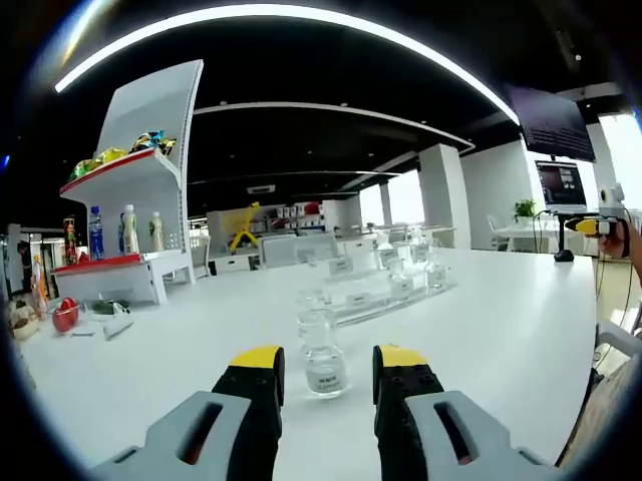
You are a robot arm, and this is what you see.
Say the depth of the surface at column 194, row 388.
17.9 cm
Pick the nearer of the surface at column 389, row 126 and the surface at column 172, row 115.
the surface at column 172, row 115
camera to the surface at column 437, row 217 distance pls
423.5 cm
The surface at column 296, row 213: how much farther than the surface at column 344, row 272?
496.7 cm
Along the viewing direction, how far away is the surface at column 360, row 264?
43.7 cm
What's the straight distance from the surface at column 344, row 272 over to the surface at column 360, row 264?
4.2 cm
